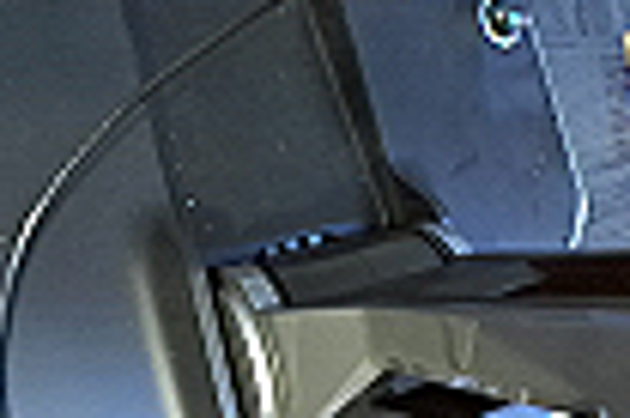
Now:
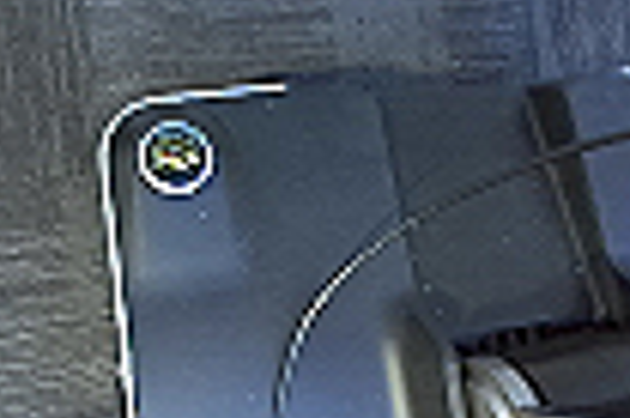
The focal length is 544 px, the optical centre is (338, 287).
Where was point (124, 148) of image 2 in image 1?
out of view
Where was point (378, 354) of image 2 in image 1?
[124, 277]
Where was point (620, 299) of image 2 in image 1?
[400, 203]
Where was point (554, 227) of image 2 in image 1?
[334, 134]
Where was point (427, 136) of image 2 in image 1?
[187, 36]
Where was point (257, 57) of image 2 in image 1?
out of view
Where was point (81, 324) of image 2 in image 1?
out of view
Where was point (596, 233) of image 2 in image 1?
[375, 137]
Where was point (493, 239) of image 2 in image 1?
[267, 148]
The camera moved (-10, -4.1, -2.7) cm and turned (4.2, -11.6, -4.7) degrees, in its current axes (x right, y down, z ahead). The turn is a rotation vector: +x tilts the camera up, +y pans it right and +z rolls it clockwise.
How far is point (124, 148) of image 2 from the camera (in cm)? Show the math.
In image 1: out of view, so can't triangulate
Depth by eye ≈ 40.3 cm
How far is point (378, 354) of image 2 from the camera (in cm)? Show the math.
In image 1: (124, 277)
Lens distortion: small
With the camera's turn undone = (124, 277) rotated by (-4.2, 11.6, 4.7) degrees = (243, 304)
Shift in x = 243 − 378 = -135 px
Pixels from centre = 243 − 338 = -95 px
Depth = (focal length × move right − pixels from centre × move ahead) ÷ shift = (544 × (-10) − (-95) × (-2.7)) ÷ (-135) = (-5440 − 256.5) ÷ (-135) = -5696.5 ÷ (-135) = 42.2 cm
